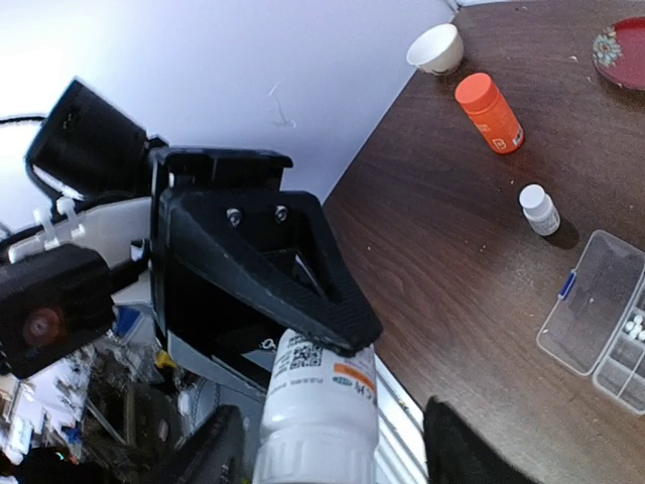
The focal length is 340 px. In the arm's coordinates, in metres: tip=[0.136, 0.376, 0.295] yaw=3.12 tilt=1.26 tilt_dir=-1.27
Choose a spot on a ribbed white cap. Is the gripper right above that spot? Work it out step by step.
Ribbed white cap: at (296, 456)
Where the gripper would land: (332, 422)
Error right in the picture ≈ 0.014 m, ignoring height (the point only appears left of the landing spot because of the viewpoint)
Error up in the picture ≈ -0.014 m
Picture right, in the arm's axes = (cos(yaw), sin(yaw)) = (cos(3.12), sin(3.12)) = (-1.000, 0.022)
Picture up, in the arm's axes = (-sin(yaw), cos(yaw)) = (-0.022, -1.000)
Move = error right · picture right + error up · picture up = 0.014 · (-1.000, 0.022) + (-0.014) · (-0.022, -1.000) = (-0.014, 0.014) m
New position = tip + move = (0.136, 0.376) + (-0.014, 0.014) = (0.122, 0.390) m
Distance to move = √((-0.014)² + 0.014²) = 0.01980 m
Lined up (within 0.02 m)? 0.01980 < 0.02, so yes
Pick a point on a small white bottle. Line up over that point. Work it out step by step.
Small white bottle: at (540, 212)
Where the gripper would land: (332, 422)
Error right in the picture ≈ 0.077 m
Error up in the picture ≈ 0.196 m
Picture right, in the arm's axes = (cos(yaw), sin(yaw)) = (cos(3.12), sin(3.12)) = (-1.000, 0.022)
Picture up, in the arm's axes = (-sin(yaw), cos(yaw)) = (-0.022, -1.000)
Move = error right · picture right + error up · picture up = 0.077 · (-1.000, 0.022) + 0.196 · (-0.022, -1.000) = (-0.081, -0.194) m
New position = tip + move = (0.136, 0.376) + (-0.081, -0.194) = (0.055, 0.182) m
Distance to move = √((-0.081)² + (-0.194)²) = 0.210 m
Lined up already (within 0.02 m)? 0.210 ≥ 0.02, so no
